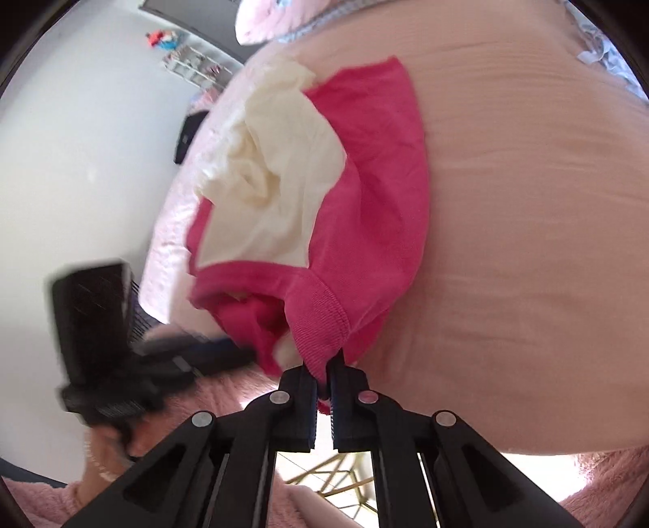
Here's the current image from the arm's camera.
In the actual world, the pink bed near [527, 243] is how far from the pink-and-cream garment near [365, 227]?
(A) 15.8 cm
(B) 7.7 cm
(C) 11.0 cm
(C)
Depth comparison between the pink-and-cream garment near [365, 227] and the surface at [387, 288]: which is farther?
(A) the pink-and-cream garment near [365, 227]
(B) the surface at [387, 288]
(A)
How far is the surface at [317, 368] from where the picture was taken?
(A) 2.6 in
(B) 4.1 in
(B)
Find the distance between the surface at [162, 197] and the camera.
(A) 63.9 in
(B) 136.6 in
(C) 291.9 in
(A)
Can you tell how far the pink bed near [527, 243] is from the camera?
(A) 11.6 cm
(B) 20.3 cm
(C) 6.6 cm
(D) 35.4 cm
(A)
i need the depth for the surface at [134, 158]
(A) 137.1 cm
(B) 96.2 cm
(A)
